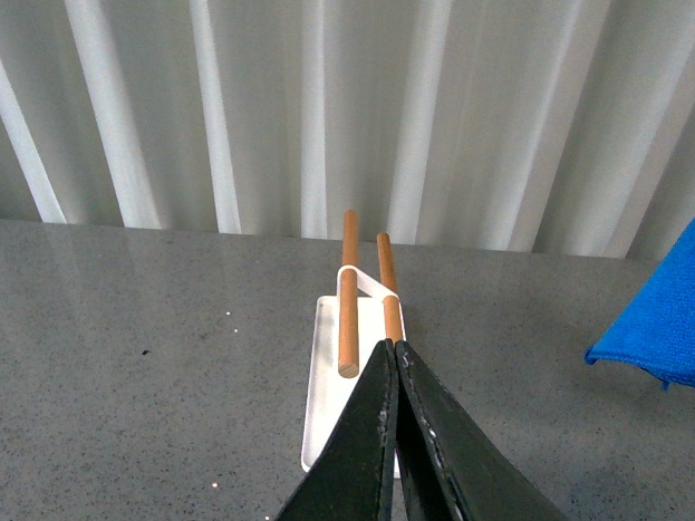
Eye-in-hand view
viewer distance to the white rack at (321, 376) = 0.46m
point (673, 417) depth = 0.45m
point (32, 137) / the white rack at (321, 376) distance = 0.55m
depth of point (483, 47) = 0.59m
